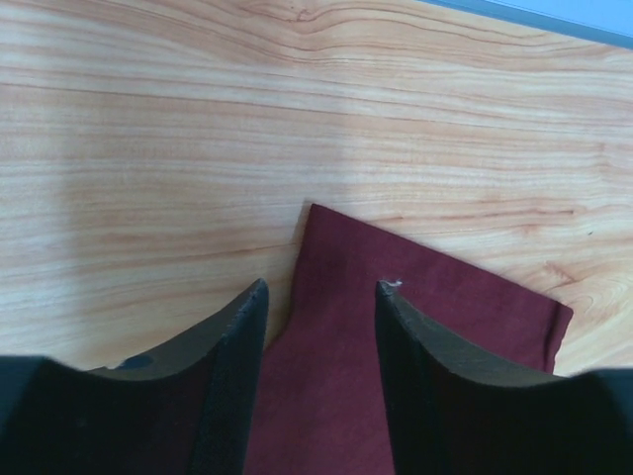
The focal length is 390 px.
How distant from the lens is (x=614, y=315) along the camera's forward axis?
0.865 feet

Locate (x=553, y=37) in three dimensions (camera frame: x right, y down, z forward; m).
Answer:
(0.121, -0.107, 0.200)

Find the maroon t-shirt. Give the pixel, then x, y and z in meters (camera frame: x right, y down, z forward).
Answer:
(434, 298), at (0.055, 0.029, 0.190)

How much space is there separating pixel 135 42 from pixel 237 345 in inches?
3.99

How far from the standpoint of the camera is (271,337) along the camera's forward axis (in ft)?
0.521

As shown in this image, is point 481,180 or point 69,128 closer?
point 69,128

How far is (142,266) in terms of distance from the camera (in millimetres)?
134

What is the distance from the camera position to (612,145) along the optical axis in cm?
23.5

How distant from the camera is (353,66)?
0.155 meters

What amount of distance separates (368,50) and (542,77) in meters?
0.107

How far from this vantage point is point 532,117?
0.663 feet

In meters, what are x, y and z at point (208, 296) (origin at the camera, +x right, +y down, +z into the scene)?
(-0.043, 0.021, 0.145)

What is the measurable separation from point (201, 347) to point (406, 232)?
0.388ft

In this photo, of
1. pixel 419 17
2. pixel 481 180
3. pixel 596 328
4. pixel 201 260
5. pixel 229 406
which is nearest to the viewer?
pixel 229 406

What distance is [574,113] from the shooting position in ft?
0.706

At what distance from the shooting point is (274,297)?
15.6 centimetres

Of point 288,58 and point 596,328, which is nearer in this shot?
point 288,58

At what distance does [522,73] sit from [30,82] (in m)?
0.209
